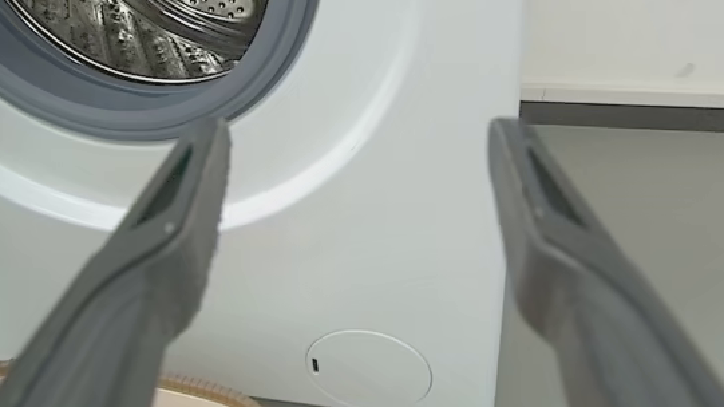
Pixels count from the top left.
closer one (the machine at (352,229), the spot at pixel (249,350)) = machine at (352,229)
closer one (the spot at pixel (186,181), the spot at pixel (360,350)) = spot at pixel (186,181)
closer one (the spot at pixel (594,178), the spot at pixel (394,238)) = spot at pixel (394,238)
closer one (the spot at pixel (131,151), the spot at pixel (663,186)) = spot at pixel (131,151)
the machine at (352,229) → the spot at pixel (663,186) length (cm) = 63.0
